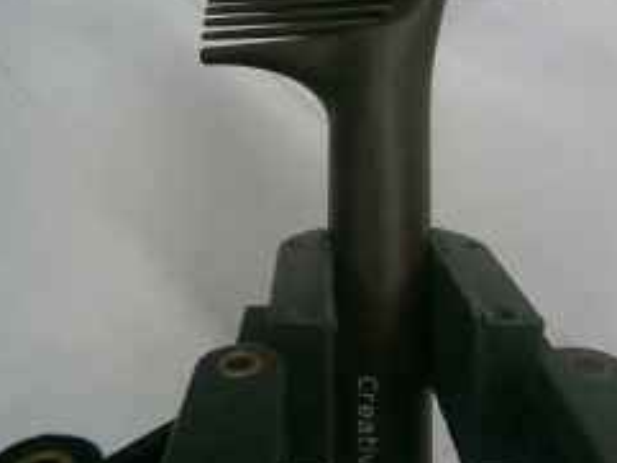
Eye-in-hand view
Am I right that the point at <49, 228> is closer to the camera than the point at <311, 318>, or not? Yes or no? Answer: No.
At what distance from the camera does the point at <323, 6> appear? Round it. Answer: 9 cm.
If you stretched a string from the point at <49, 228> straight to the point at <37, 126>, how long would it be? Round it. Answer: 5 cm.
